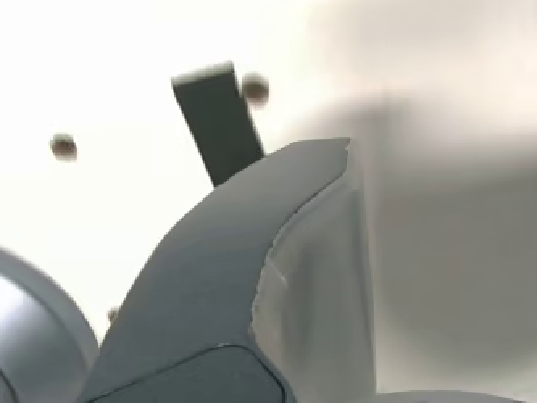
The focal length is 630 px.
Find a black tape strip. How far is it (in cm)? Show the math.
Position in the image: (216, 113)
Edge pixels: (192, 133), (249, 113)
Size in the image = sqrt((249 - 192)**2 + (133 - 113)**2) = 60 px
Actual size ~ 1.9 cm
Distance = focal length * actual size / size in the image = 630 * 1.9 / 60 = 19.9 cm
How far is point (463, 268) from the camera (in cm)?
21.9
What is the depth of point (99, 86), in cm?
18.9
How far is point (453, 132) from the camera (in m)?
0.20
